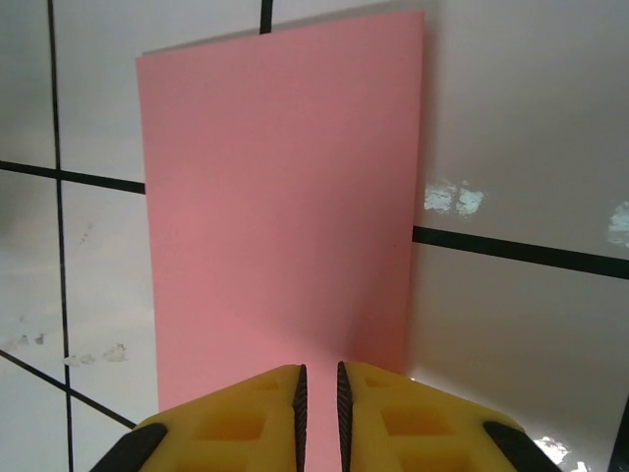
### How far into the scene is point 135,326, counting from the camera?
approx. 15.2 cm

### Estimate, in the real 3D scene, the distance from point 135,326 to point 113,232.
approx. 3.8 cm

### is point 584,16 behind point 22,323 depth-wise
no

### does point 113,232 sit further than 7 cm away from the lens
yes

